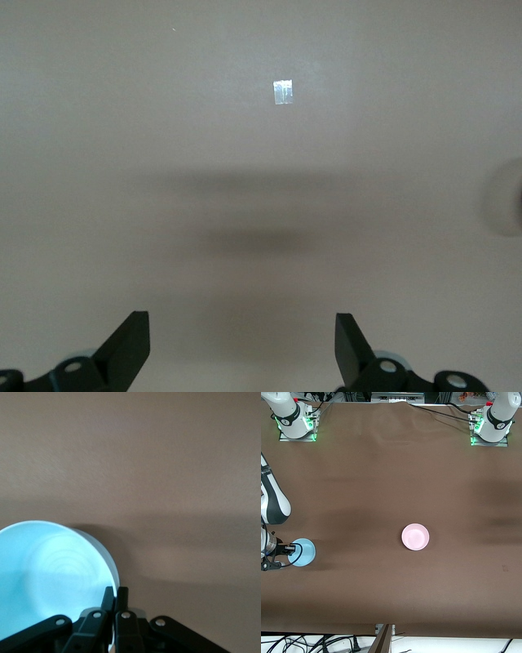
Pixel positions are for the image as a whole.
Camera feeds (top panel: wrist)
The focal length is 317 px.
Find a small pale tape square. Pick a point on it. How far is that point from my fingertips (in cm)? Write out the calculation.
Where the fingertips would meet: pixel (243, 319), depth: about 16.4 cm
Small pale tape square: pixel (281, 92), depth: about 41.8 cm
Forward = object depth - fingertip depth = 41.8 - 16.4 = 25.4 cm
Right of the fingertips: about 3.5 cm
Down from the fingertips: about -20.4 cm
Total distance = sqrt(forward^2 + right^2 + down^2) = sqrt(25.4^2 + 3.5^2 + (-20.4)^2) = 32.8 cm
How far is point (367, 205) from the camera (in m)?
0.458
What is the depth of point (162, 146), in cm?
43.9
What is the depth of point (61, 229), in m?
0.473
